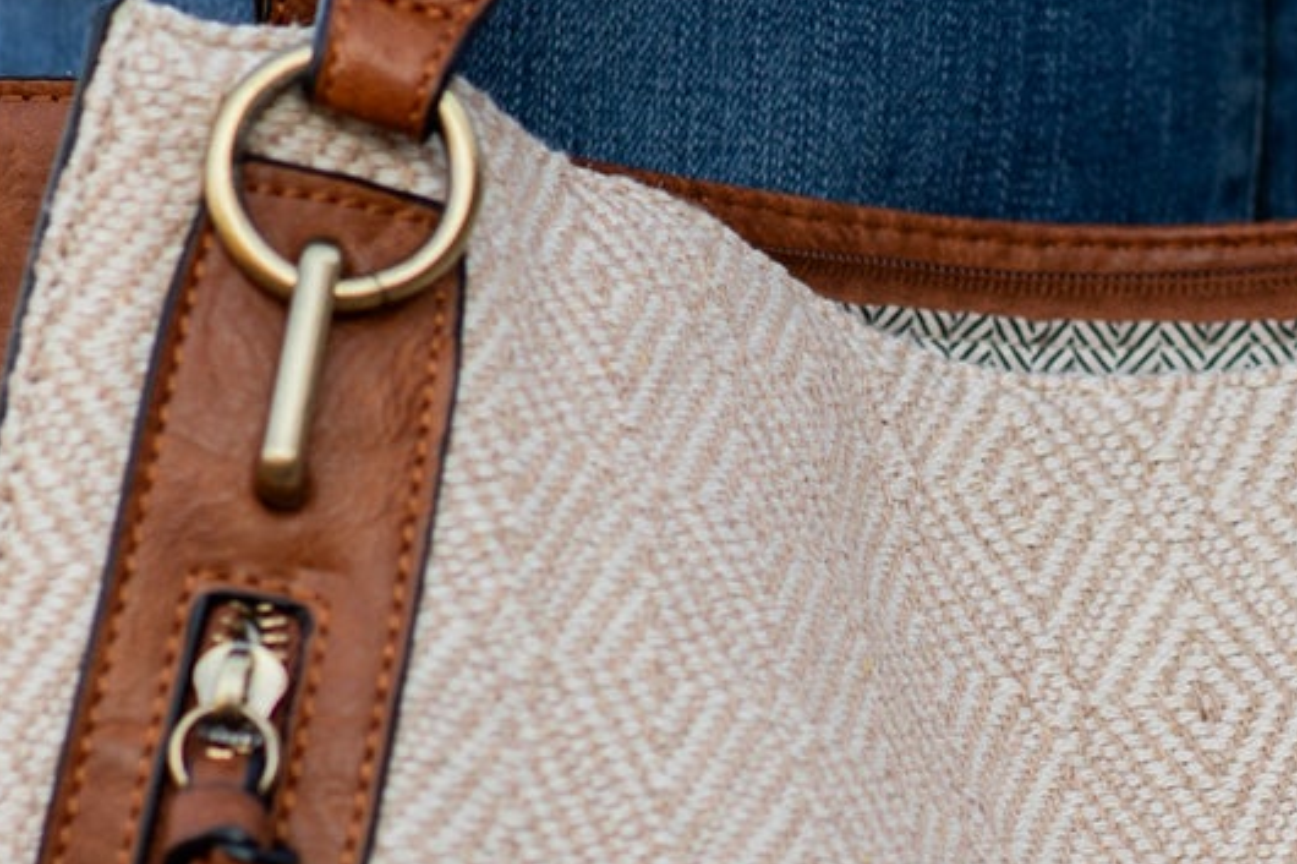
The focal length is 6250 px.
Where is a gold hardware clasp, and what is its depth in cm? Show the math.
Pixel: (319, 263)
Edge pixels: (294, 505), (309, 42)
Size in pixels = √((309 − 294)² + (505 − 42)²) = 463 px
Physical size ≈ 5.3 cm
Depth = focal length × physical size / size in pixels = 6250 × 5.3 / 463 = 71.5 cm
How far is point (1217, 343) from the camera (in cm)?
78.9
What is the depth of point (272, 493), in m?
0.71
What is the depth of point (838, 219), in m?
0.78
